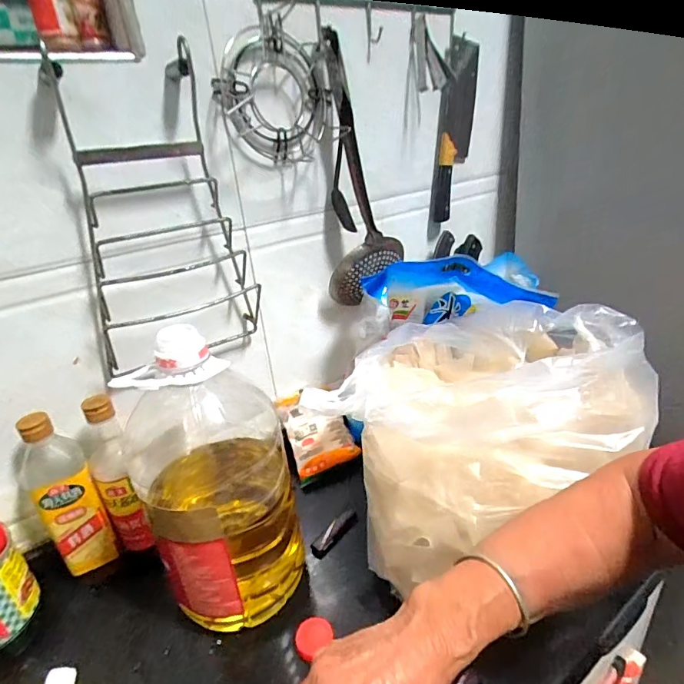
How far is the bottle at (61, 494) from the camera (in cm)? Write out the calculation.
Edges: (24, 415), (101, 568)
Real size ≈ 20.9 cm
Size in the image = √((101 - 24)² + (568 - 415)²) = 171 px
Focal length ≈ 440 px
Distance from the camera = focal length · real size / size in the image = 440 · 20.9 / 171 = 53.8 cm
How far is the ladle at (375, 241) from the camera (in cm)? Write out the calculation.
Edges: (335, 29), (343, 305)
Real size ≈ 41.8 cm
Size in the image = √((343 - 335)² + (305 - 29)²) = 276 px
Distance from the camera = focal length · real size / size in the image = 440 · 41.8 / 276 = 66.6 cm
